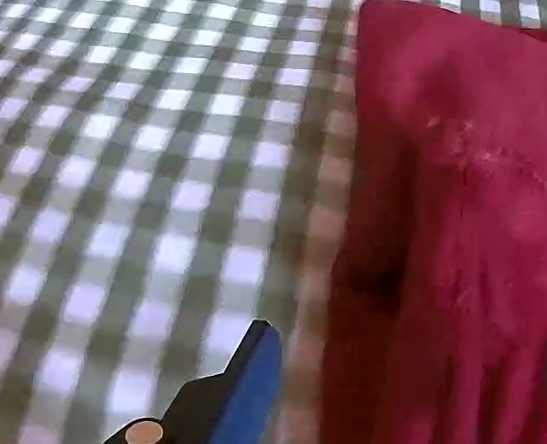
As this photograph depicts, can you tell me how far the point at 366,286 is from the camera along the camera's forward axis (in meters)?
0.181

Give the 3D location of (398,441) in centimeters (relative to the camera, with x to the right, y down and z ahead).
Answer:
(3.2, 6.2, 13.7)

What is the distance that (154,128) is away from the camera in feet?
0.787

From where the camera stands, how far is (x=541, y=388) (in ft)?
0.483

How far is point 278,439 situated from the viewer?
0.511 ft

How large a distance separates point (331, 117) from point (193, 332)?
0.123 meters

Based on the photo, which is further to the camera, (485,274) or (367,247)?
(367,247)

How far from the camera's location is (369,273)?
182mm

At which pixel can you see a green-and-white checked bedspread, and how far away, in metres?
[16,142], 0.231 metres

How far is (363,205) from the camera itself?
0.197 m

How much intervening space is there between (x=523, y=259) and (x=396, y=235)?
4.6 cm

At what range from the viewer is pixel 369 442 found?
0.149 m

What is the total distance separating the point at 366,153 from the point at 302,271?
57 millimetres

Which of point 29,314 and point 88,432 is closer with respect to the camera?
point 88,432

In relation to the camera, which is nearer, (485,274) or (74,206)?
(485,274)

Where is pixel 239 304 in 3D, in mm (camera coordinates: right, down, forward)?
(-13, 29, 186)

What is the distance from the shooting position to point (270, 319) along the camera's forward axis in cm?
18.3
